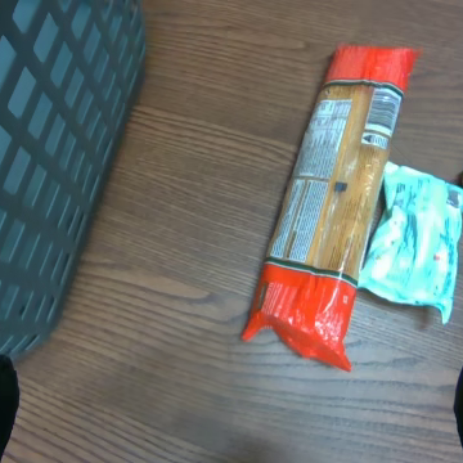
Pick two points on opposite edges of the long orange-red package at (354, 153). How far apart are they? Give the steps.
Actual size ~ 28.3 cm
Endpoints: (297, 350), (386, 47)
Size in the image = sqrt((386 - 297)**2 + (350 - 47)**2) = 316 px
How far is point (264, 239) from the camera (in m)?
0.38
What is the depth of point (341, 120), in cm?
36.9
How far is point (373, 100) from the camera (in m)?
0.36
